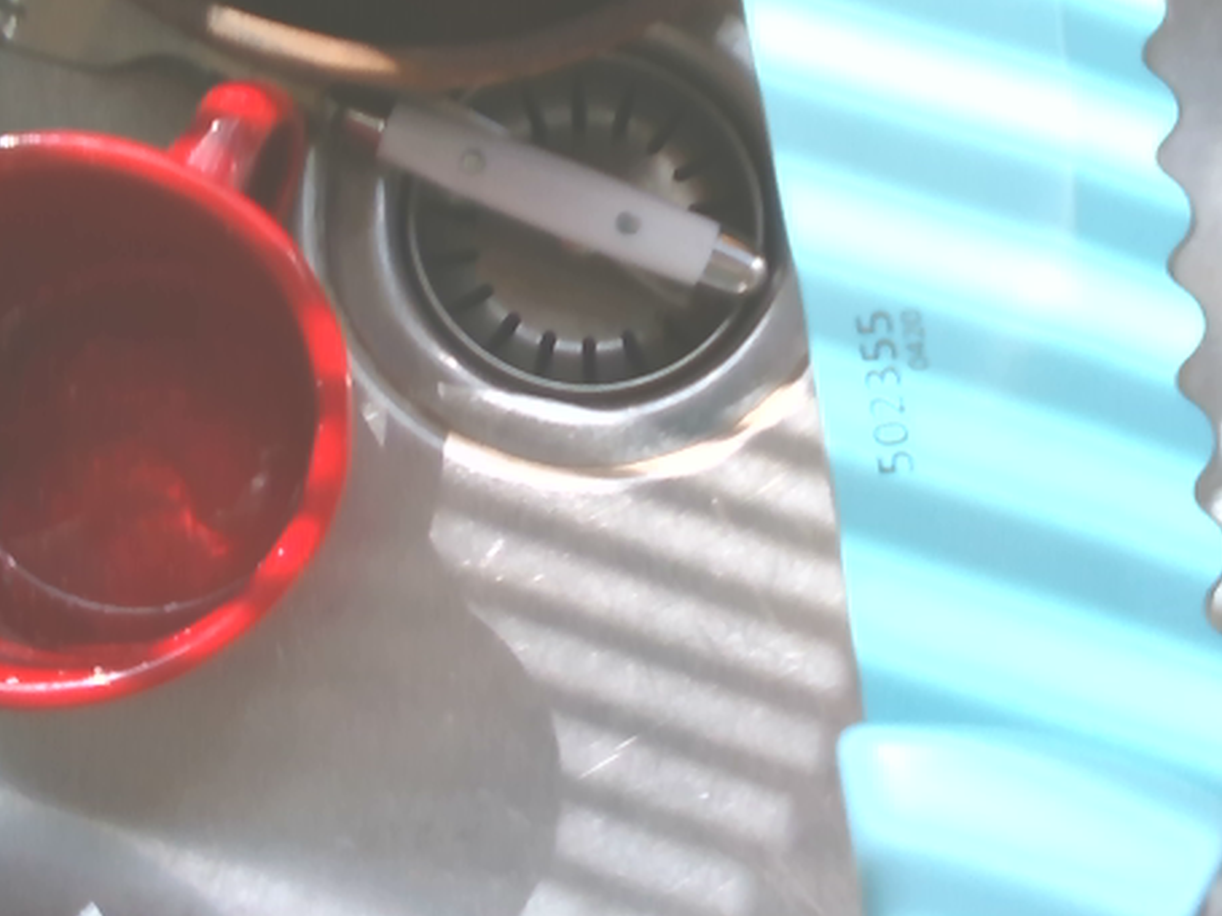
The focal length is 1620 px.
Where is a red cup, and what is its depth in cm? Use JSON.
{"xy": [41, 441], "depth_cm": 32.6}
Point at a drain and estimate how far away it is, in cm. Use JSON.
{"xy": [568, 256], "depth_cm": 36.5}
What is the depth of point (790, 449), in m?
0.336
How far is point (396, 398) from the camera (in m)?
0.336
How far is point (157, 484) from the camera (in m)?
0.326
